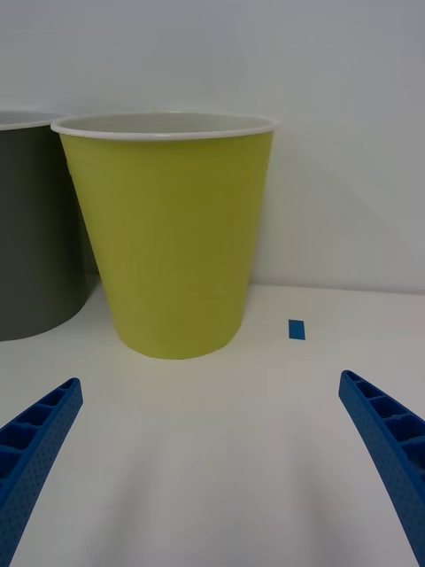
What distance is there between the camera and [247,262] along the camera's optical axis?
1.202 feet

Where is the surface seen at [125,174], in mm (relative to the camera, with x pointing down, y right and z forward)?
(-83, -62, 259)

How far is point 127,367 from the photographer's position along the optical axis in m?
0.367

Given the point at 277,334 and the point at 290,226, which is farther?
the point at 290,226

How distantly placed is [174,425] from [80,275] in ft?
0.780

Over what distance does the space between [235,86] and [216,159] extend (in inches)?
7.58

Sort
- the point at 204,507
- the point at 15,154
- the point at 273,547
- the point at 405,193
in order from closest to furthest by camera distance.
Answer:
the point at 273,547 → the point at 204,507 → the point at 15,154 → the point at 405,193

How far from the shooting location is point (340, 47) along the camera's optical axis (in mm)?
364

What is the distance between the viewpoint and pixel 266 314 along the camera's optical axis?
45.3cm

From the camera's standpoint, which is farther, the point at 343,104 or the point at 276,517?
the point at 343,104

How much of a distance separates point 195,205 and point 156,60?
0.752 ft

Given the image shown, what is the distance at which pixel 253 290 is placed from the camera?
0.507 m

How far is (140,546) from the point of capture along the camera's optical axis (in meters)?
0.225

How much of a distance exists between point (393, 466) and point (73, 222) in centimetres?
39.1

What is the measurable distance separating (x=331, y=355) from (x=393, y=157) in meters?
0.247

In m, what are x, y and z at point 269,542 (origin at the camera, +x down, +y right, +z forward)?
(0.169, 0.040, 0.227)

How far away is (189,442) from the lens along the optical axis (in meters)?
0.291

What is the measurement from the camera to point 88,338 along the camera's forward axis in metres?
0.406

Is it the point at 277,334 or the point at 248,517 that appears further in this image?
the point at 277,334

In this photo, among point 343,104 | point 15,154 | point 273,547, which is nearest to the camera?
point 273,547

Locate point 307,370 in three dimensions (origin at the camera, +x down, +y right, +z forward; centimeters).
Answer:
(8.9, 10.4, 36.6)

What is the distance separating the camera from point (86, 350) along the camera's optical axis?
389mm

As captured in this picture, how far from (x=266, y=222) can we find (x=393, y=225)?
0.165 m
